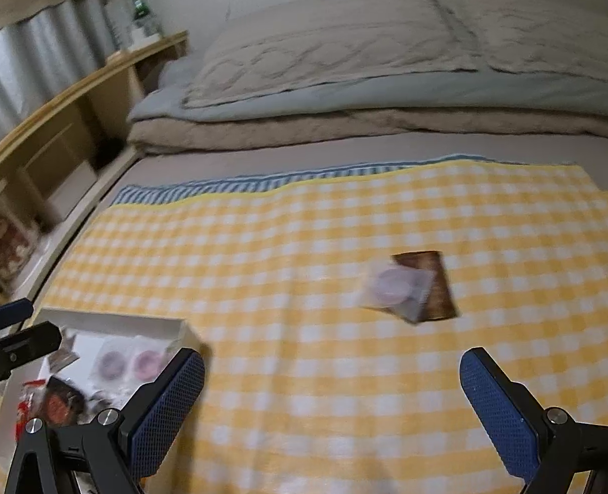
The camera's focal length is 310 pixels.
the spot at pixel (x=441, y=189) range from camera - 15.4 inches
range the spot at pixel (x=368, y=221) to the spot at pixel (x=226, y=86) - 20.6 inches
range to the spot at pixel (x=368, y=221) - 15.5 inches
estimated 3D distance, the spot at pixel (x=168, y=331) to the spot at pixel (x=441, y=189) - 15.4 inches
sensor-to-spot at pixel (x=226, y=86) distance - 26.1 inches
